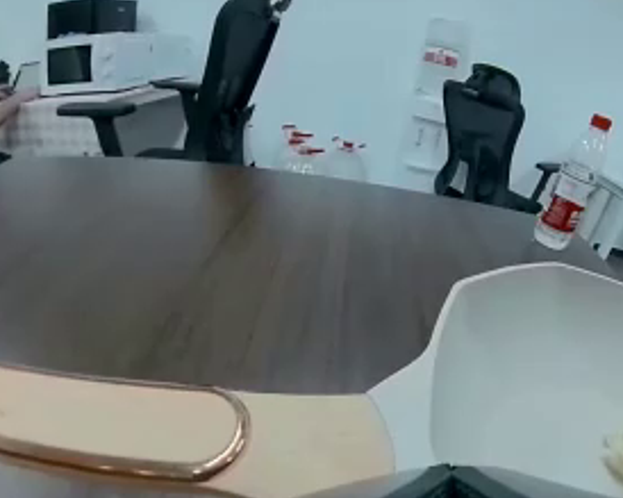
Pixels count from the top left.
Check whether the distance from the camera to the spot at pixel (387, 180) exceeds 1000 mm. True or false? true
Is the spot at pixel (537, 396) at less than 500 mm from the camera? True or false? true
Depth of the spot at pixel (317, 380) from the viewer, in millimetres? ~248 mm
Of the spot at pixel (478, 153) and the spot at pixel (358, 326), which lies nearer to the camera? the spot at pixel (358, 326)
